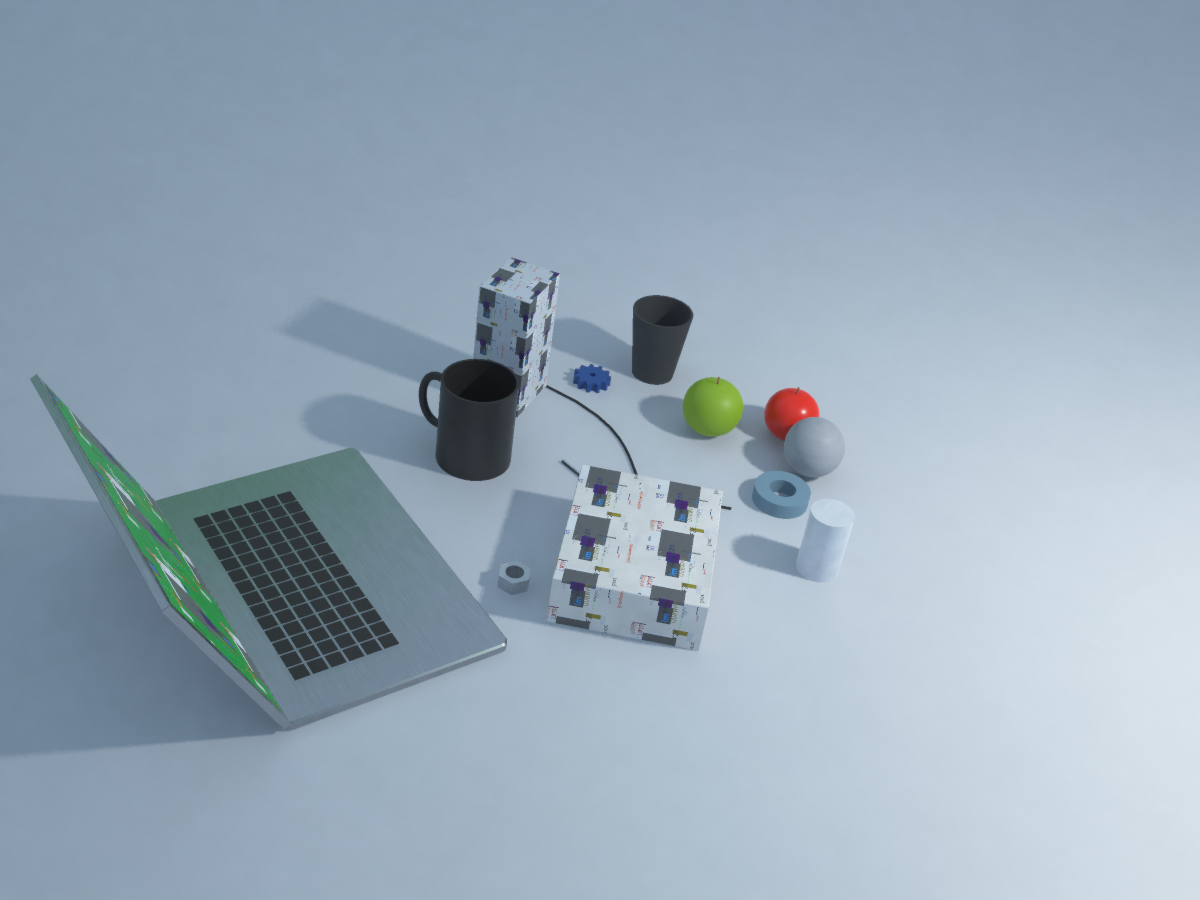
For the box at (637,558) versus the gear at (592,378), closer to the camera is the box.
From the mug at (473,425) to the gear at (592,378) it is 27 cm.
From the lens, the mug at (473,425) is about 162 cm away.
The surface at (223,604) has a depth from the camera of 145 cm.
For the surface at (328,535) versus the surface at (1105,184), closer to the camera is the surface at (328,535).
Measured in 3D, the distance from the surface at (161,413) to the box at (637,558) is 61 cm.
